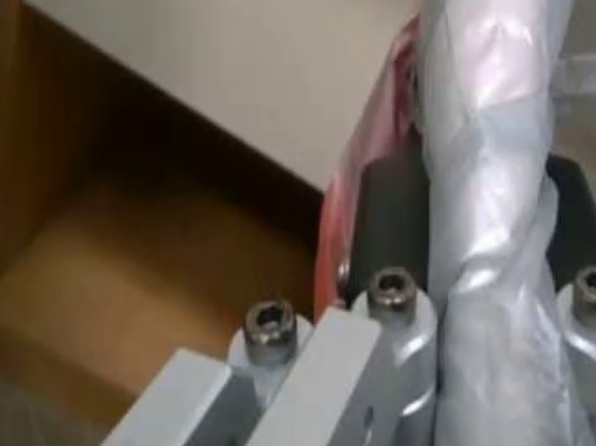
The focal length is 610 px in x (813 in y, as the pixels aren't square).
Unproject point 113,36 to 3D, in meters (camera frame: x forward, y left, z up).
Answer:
(0.346, 0.098, 0.077)

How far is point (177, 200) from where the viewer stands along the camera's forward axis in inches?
24.88

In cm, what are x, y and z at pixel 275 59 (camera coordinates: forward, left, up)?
(32.1, 1.1, 6.5)

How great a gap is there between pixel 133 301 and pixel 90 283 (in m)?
0.036

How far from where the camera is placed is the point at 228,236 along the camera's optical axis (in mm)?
633

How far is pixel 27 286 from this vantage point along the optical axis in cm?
53.1

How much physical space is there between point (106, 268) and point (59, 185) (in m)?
0.066

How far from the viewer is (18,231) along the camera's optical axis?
0.514 meters

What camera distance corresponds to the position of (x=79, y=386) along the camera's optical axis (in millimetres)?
527

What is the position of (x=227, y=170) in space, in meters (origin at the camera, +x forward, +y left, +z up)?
(0.682, 0.074, 0.044)

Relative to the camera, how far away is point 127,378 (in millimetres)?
520

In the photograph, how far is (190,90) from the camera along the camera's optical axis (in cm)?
34.7

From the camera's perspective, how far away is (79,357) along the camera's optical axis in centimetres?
51.7

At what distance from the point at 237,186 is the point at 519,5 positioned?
570mm

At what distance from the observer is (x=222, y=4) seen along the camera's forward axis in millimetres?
316
